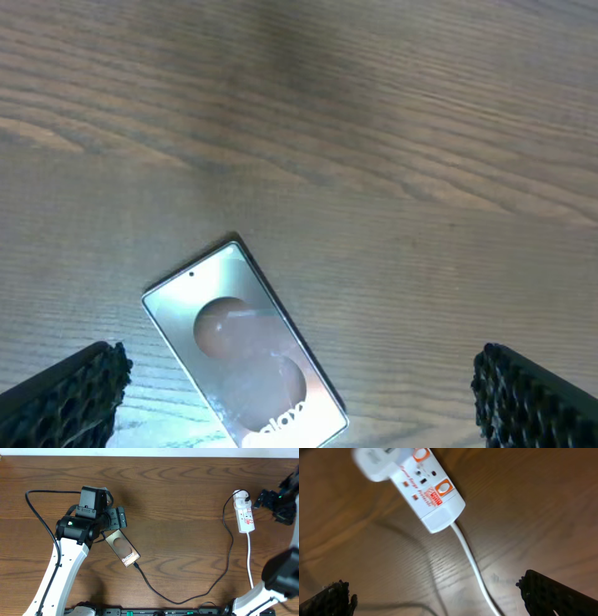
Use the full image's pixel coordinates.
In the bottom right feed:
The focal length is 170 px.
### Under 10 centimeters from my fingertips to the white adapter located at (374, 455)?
no

